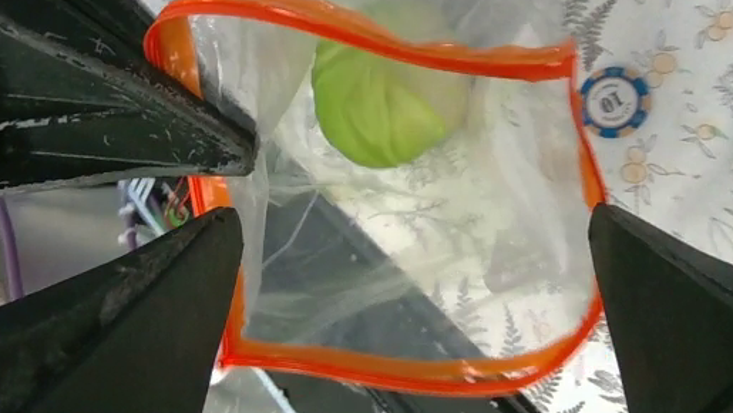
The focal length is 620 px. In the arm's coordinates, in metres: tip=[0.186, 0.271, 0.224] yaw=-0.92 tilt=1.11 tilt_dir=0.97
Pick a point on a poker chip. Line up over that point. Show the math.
Poker chip: at (614, 89)
Spot straight below the gripper: (635, 227)
Gap right in the picture ~ -0.006 m
Gap up in the picture ~ 0.076 m
Picture right, in the arm's axes = (cos(yaw), sin(yaw)) = (cos(-0.92), sin(-0.92)) = (0.606, -0.796)
Picture up, in the arm's axes = (-sin(yaw), cos(yaw)) = (0.796, 0.606)
Move = gap right * picture right + gap up * picture up = -0.006 * (0.606, -0.796) + 0.076 * (0.796, 0.606) = (0.057, 0.051) m
New position = tip + move = (0.186, 0.271) + (0.057, 0.051) = (0.243, 0.322) m
Distance to move = sqrt(0.057**2 + 0.051**2) = 0.076 m
Lined up to begin with (within 0.02 m)? 0.076 >= 0.02, so no
